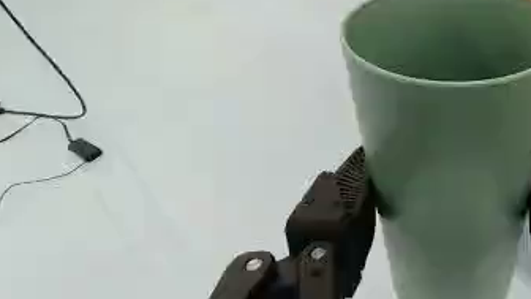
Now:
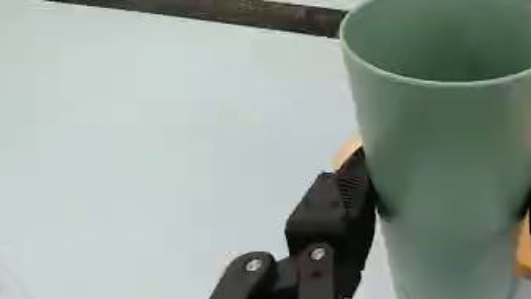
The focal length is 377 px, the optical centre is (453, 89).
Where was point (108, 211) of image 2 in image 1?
[196, 107]
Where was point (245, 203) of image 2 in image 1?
[306, 117]
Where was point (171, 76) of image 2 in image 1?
[251, 13]
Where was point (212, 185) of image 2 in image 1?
[280, 101]
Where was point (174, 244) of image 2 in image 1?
[247, 138]
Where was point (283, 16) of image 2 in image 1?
out of view
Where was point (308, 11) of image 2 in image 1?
out of view
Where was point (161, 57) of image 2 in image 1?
out of view
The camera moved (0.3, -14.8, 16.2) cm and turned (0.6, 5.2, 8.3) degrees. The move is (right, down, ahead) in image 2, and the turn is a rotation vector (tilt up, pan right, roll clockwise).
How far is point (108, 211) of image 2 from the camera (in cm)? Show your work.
In image 1: (196, 107)
Lens distortion: small
Without the rotation = (196, 107) rotated by (-0.6, -5.2, -8.3) degrees = (148, 154)
Parallax in y = 154 − 211 = -57 px
Pixels from centre = 154 − 89 = 65 px
Depth = (focal length × move down − pixels from centre × move ahead) / parallax = (377 × (-14.8) − 65 × 16.2) / (-57) = (-5579.6 − 1053) / (-57) = -6632.6 / (-57) = 116.4 cm
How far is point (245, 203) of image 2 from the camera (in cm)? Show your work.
In image 1: (306, 117)
Lens distortion: small
Without the rotation = (306, 117) rotated by (-0.6, -5.2, -8.3) degrees = (271, 147)
Parallax in y = 147 − 203 = -56 px
Pixels from centre = 147 − 89 = 58 px
Depth = (focal length × move down − pixels from centre × move ahead) / parallax = (377 × (-14.8) − 58 × 16.2) / (-56) = (-5579.6 − 939.6) / (-56) = -6519.2 / (-56) = 116.4 cm
